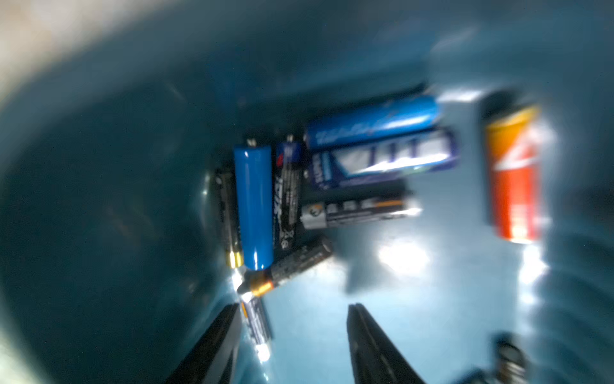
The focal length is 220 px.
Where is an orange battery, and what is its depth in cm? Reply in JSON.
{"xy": [512, 146], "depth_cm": 6.8}
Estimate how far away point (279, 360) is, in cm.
12.3
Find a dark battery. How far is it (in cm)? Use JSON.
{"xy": [288, 165], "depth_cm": 7.8}
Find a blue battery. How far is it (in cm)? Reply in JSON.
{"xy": [252, 159], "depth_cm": 7.5}
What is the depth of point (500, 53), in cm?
6.6
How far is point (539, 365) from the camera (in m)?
0.096
